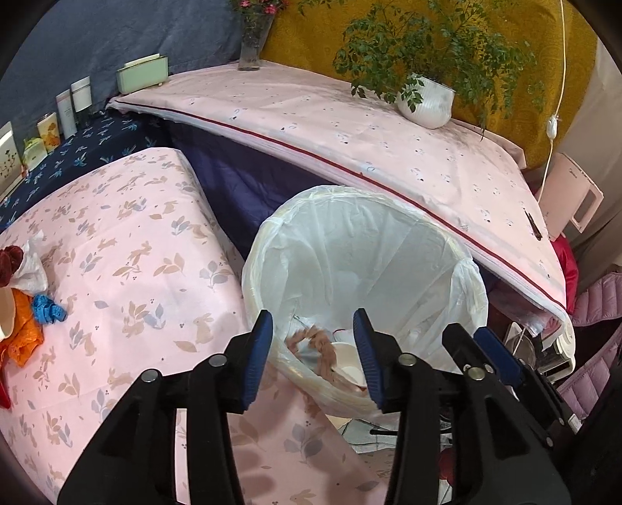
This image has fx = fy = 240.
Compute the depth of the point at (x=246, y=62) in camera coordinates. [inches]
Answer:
29.5 in
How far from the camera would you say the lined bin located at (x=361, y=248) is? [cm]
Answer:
34.7 cm
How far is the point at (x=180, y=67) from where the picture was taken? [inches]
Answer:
27.0 in
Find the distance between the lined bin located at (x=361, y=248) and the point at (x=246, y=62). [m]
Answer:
0.959 m
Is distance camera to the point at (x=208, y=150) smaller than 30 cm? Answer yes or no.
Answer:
no
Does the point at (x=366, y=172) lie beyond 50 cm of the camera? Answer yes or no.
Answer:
no
